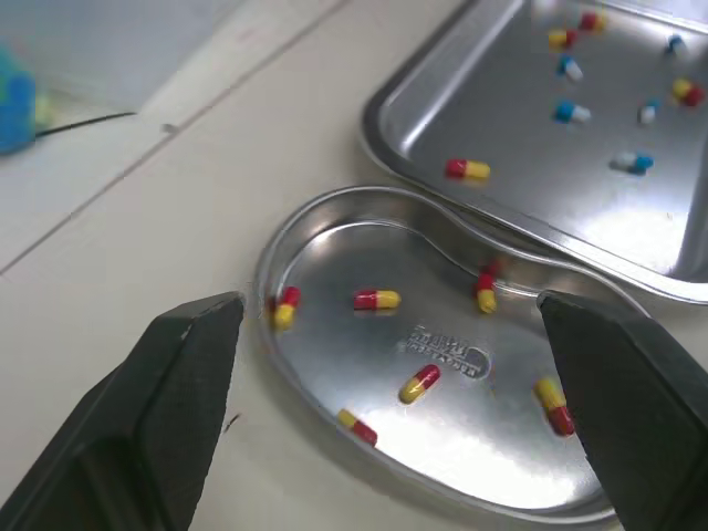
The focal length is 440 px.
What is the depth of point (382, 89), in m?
0.249
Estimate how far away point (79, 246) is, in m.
0.212
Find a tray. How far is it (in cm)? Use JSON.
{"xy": [476, 439], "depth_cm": 16.9}
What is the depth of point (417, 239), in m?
0.219
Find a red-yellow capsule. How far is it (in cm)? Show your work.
Location: (345, 417)
Edge pixels: (338, 412), (377, 442)
Span in pixels = sqrt((377 - 338)**2 + (442 - 412)**2) = 49 px
Actual span ~ 1.9 cm
Depth = focal length * actual span / span in pixels = 440 * 1.9 / 49 = 17.1 cm
